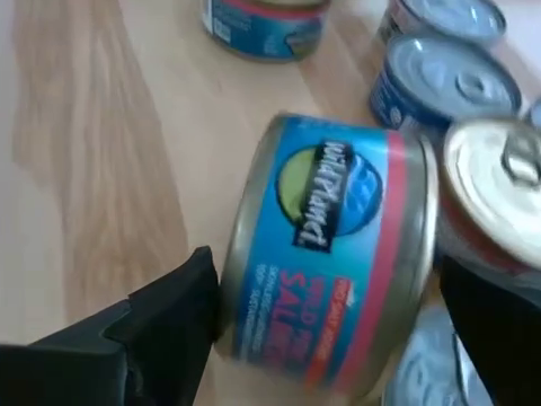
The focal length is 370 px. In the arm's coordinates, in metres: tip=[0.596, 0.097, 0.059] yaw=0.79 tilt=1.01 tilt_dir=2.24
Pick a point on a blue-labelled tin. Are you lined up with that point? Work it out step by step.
Blue-labelled tin: at (329, 254)
Where the gripper would land if it went straight down: (337, 267)
Offset right in the image ≈ -0.009 m
Offset up in the image ≈ -0.010 m (measured in the arm's xy plane; from this camera angle, the point appears above the landing spot)
Image right, in the arm's axes = (cos(yaw), sin(yaw)) = (cos(0.79), sin(0.79)) = (0.704, 0.710)
Image up, in the arm's axes = (-sin(yaw), cos(yaw)) = (-0.710, 0.704)
Move = offset right × image right + offset up × image up = -0.009 × (0.704, 0.710) + (-0.010) × (-0.710, 0.704) = (0.001, -0.013) m
Target = tip + move = (0.596, 0.097) + (0.001, -0.013) = (0.597, 0.084) m
Distance to move = √(0.001² + (-0.013)²) = 0.013 m
Lined up (within 0.02 m)? 0.013 < 0.02, so yes
